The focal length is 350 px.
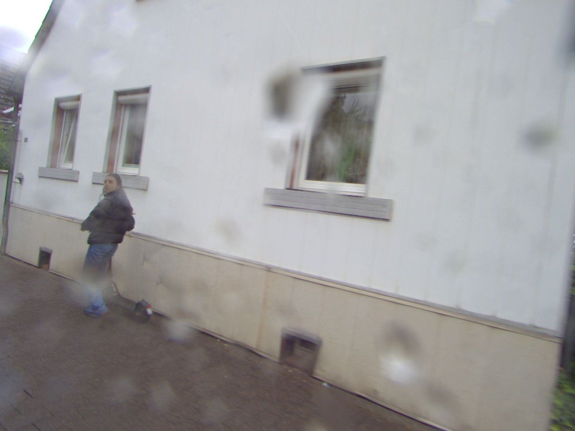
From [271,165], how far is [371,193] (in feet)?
3.94

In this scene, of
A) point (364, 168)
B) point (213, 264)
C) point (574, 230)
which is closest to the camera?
point (574, 230)

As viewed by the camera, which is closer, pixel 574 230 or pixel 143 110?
pixel 574 230

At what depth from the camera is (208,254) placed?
14.1ft

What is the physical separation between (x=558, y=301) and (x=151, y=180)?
4721mm

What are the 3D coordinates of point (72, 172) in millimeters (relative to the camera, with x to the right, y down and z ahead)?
(-3667, -701, 6136)

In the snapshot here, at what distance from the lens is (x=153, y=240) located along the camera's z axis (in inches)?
191

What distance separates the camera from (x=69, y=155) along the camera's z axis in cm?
700

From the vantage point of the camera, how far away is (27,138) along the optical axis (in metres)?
7.29

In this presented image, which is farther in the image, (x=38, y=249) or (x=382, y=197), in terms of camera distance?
(x=38, y=249)

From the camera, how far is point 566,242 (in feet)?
8.06

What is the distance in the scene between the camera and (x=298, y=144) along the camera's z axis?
12.7ft

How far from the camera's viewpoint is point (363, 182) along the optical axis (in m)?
3.59

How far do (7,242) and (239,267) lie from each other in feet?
20.0

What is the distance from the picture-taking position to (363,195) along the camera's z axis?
11.5ft

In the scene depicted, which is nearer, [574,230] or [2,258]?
[574,230]

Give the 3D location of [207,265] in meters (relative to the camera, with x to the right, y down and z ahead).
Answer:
(-0.95, 0.57, 4.20)

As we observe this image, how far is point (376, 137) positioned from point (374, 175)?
1.09 feet

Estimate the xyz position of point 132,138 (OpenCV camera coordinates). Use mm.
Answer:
(-2615, -1254, 6073)

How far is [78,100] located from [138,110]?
1266 millimetres

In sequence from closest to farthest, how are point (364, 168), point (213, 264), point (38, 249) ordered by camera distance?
point (364, 168) → point (213, 264) → point (38, 249)

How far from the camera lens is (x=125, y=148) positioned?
5880 mm

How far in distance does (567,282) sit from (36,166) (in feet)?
27.2
